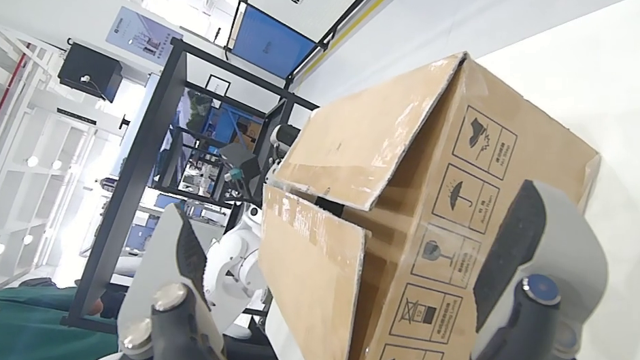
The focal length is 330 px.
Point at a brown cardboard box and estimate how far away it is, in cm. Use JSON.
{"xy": [427, 156], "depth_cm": 20.6}
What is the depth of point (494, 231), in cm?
22.7
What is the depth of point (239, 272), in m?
0.538
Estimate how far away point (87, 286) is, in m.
0.744
